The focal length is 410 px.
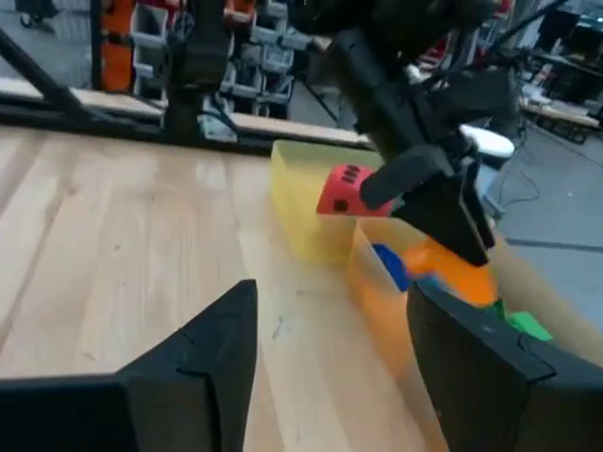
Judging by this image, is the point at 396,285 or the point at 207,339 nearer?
the point at 207,339

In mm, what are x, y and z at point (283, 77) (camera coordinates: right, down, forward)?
(-96, -778, 2133)

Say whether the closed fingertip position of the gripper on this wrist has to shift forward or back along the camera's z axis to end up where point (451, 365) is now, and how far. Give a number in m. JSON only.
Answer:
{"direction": "back", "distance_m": 0.027}

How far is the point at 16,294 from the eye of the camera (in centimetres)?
32.2

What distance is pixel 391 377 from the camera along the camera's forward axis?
0.346 meters

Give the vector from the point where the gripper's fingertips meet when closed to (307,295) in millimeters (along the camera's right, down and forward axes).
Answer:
(-4, 50, 296)

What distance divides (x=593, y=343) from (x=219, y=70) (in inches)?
21.08

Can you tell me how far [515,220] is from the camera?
2.789m

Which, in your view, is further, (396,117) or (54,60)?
(54,60)

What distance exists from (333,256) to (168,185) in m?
0.228

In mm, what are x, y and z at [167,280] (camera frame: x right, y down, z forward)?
(-124, 51, 376)

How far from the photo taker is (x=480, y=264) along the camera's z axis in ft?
1.009

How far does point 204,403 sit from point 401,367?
0.992ft

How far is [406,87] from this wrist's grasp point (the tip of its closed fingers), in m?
0.247

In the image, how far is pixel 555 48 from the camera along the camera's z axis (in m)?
4.565

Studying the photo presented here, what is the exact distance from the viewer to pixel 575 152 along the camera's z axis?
477.5cm

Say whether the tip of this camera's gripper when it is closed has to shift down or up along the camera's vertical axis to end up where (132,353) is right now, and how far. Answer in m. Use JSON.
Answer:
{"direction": "down", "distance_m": 0.077}

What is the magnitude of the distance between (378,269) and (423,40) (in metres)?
0.190

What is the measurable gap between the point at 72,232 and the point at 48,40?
336.6 cm

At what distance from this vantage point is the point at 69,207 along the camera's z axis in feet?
1.407

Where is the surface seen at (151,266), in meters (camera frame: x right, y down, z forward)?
(-0.143, 0.039, 0.385)

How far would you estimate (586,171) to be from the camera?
4.240 metres

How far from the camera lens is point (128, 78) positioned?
7.725 feet

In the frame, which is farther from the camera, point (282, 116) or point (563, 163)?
point (563, 163)

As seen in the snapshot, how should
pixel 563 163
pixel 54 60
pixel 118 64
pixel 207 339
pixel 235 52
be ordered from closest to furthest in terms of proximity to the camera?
pixel 207 339 < pixel 235 52 < pixel 118 64 < pixel 54 60 < pixel 563 163

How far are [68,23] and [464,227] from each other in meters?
2.794

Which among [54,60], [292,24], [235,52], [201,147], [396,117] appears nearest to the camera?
[396,117]
